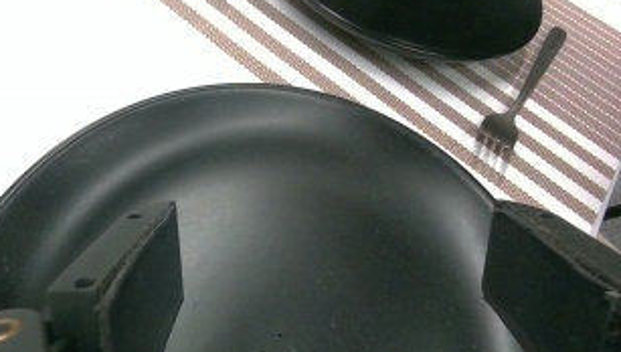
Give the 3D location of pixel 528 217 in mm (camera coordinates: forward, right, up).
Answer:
(89, 43, -8)

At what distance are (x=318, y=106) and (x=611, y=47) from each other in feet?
0.999

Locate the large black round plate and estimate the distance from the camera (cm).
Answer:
[286,209], 18.6 cm

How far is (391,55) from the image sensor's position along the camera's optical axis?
11.50 inches

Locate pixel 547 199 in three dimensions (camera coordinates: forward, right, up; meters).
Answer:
(0.258, 0.136, -0.014)

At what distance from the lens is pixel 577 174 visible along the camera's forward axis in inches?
10.88

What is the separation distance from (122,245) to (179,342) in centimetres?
8.4

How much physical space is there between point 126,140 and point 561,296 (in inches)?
6.01

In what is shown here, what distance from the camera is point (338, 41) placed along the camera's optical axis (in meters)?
0.285

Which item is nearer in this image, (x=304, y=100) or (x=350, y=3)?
(x=304, y=100)

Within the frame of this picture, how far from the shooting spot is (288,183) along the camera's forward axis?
7.56 inches

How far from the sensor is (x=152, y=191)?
172 millimetres

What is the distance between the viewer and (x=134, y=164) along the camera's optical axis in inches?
6.69

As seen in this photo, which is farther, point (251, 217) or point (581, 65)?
point (581, 65)

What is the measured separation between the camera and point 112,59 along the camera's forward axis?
22.8 centimetres

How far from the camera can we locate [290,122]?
0.654 ft

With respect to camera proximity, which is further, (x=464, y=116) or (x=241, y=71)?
(x=464, y=116)

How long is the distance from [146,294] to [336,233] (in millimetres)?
116
